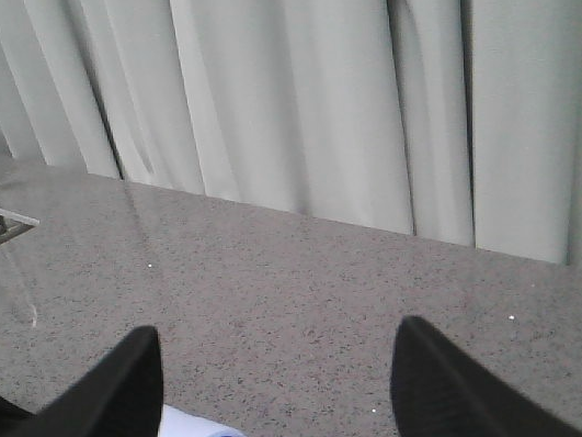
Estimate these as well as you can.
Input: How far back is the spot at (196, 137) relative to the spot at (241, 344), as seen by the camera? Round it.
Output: around 28 cm
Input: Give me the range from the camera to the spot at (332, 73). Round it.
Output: around 65 cm
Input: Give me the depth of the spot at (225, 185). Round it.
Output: around 84 cm
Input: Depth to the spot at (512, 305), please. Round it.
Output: around 54 cm
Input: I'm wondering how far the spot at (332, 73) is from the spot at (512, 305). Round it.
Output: around 33 cm
